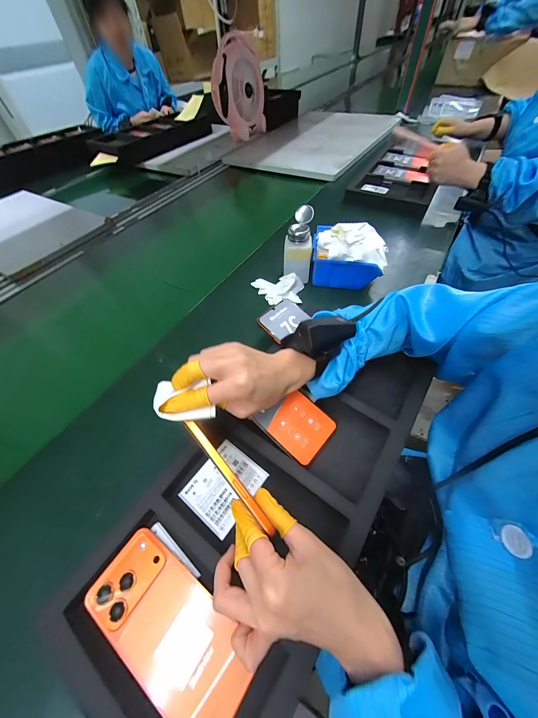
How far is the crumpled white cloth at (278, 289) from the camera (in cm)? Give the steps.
Endpoints: (251, 285), (301, 281)
Actual size ≈ 10.1 cm
Size in pixels = √((301 - 251)² + (285 - 281)²) = 50 px
Focal length ≈ 250 px
Depth = focal length · actual size / size in pixels = 250 · 10.1 / 50 = 50.5 cm
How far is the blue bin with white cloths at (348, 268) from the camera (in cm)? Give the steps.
Endpoints: (313, 258), (386, 258)
Actual size ≈ 14.7 cm
Size in pixels = 386 - 313 = 73 px
Depth = focal length · actual size / size in pixels = 250 · 14.7 / 73 = 50.3 cm
